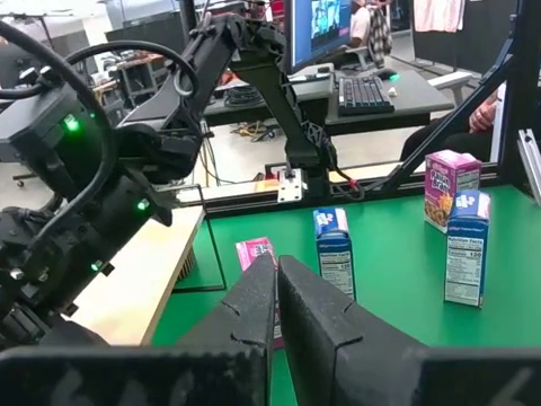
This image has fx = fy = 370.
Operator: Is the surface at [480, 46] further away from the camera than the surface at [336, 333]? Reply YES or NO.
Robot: YES
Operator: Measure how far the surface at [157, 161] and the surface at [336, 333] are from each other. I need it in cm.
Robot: about 26.3 centimetres
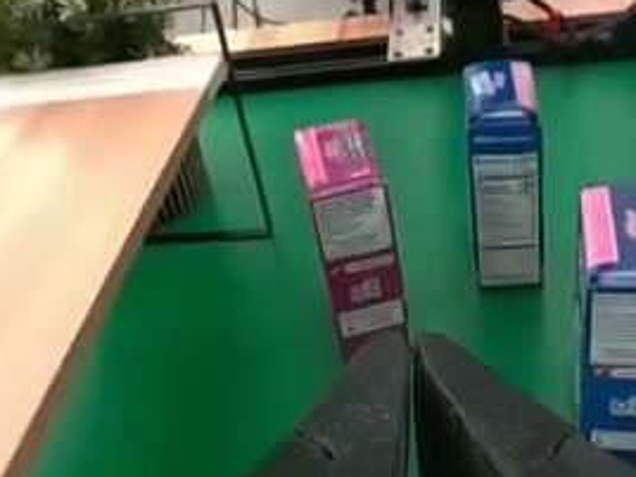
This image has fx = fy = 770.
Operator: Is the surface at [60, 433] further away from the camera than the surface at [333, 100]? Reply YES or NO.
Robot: NO
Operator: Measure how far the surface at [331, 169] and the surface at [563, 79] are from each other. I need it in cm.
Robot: about 36.9 centimetres
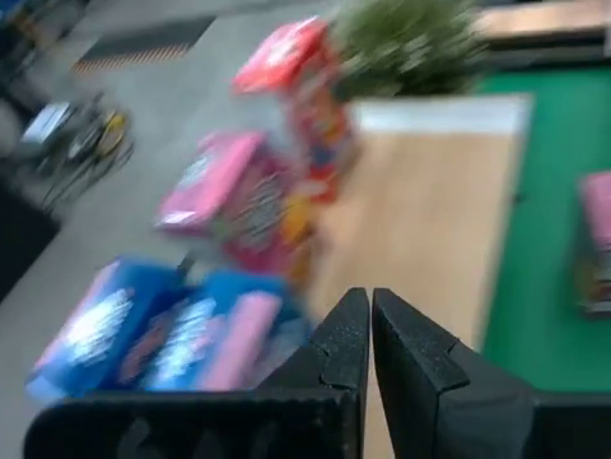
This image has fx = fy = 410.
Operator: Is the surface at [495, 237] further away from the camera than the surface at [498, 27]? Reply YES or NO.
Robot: NO
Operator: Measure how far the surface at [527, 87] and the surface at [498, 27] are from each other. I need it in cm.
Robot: about 15.0 centimetres
